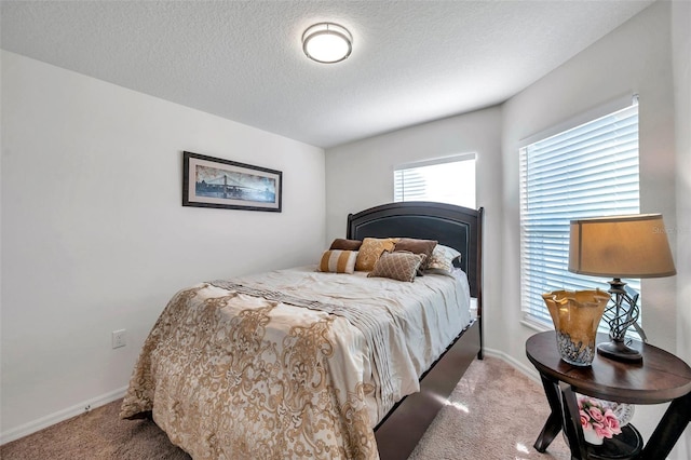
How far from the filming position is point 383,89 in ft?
7.68

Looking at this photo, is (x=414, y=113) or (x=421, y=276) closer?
(x=421, y=276)

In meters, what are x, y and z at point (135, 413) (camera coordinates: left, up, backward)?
(1.28, -1.11, -1.71)

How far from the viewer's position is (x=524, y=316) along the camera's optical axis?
2416 mm

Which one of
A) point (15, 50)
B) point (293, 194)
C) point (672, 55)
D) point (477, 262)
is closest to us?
point (672, 55)

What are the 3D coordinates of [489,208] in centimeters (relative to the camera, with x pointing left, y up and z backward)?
(-141, 21, -276)

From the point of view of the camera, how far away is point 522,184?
7.99 ft

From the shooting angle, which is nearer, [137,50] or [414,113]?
[137,50]

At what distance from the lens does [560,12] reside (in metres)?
1.52

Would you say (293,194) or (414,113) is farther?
(293,194)

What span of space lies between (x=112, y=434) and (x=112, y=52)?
2414mm

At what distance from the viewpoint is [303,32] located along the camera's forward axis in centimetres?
165

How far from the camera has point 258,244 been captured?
3223 mm

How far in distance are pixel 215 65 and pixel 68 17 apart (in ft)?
2.43

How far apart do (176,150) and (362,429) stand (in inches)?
104

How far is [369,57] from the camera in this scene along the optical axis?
1.90m

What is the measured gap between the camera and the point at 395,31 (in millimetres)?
1647

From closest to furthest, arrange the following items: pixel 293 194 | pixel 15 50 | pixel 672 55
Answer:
1. pixel 672 55
2. pixel 15 50
3. pixel 293 194

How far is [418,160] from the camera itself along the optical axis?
126 inches

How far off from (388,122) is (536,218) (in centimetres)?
173

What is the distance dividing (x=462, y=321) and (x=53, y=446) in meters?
2.85

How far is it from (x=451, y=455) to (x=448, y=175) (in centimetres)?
241

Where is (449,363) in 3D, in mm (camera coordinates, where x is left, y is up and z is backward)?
(-716, -917, -1930)
